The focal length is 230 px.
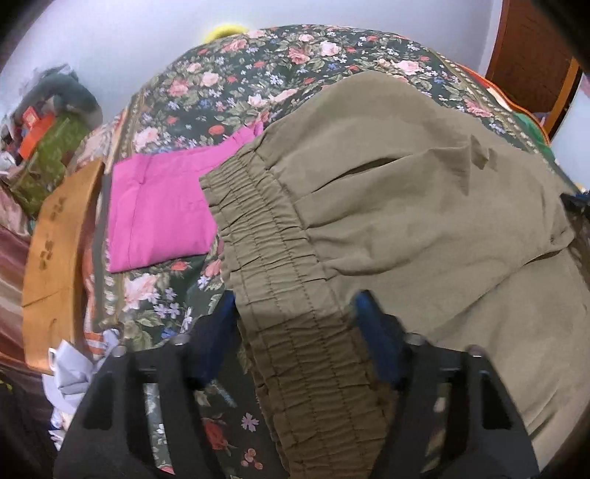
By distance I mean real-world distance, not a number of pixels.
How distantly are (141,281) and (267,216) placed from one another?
0.189m

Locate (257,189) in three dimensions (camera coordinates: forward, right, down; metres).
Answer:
(0.143, -0.025, -0.031)

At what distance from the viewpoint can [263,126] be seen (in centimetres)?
28.4

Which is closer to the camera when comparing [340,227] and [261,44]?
[340,227]

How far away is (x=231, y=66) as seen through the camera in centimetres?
35.9

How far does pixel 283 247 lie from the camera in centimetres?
12.1

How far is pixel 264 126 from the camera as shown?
28.9cm

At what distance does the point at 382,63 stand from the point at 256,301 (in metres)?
0.460

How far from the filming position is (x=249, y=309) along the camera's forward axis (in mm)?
109

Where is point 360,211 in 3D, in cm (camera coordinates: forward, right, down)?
(12.1, 3.5, -1.4)

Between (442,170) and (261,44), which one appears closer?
(442,170)

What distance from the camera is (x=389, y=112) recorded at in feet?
0.493

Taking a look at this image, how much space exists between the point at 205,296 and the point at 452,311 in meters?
0.147

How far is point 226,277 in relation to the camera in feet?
0.405

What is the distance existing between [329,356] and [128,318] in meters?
0.204

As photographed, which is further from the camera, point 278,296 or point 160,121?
point 160,121

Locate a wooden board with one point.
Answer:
(59, 236)

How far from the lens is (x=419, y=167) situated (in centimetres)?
13.1

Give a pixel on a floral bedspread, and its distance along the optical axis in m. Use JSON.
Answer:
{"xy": [236, 77], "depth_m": 0.358}
